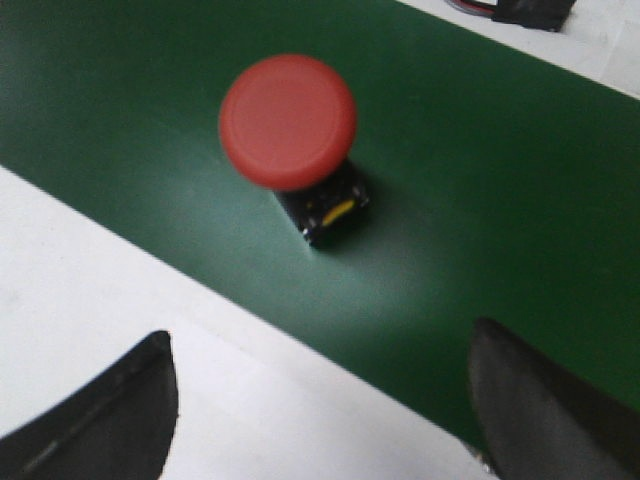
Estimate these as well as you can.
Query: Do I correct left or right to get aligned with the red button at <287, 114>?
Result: left
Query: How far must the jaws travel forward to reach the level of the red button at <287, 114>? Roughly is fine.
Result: approximately 0.04 meters
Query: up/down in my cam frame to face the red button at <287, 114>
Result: up
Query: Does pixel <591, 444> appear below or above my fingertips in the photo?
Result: below
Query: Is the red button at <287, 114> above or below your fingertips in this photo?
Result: above
